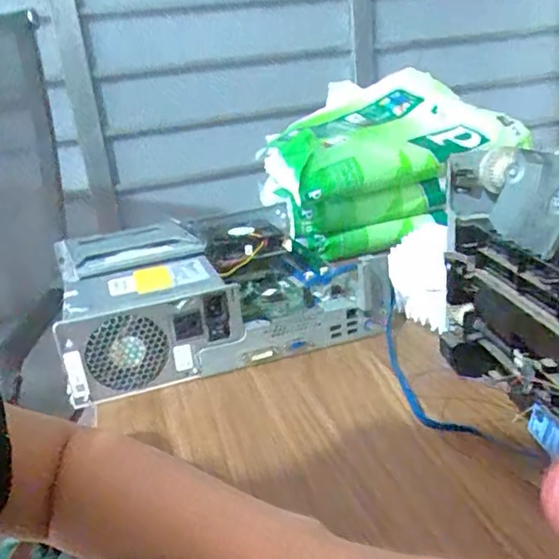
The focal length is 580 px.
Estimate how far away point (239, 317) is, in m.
0.672
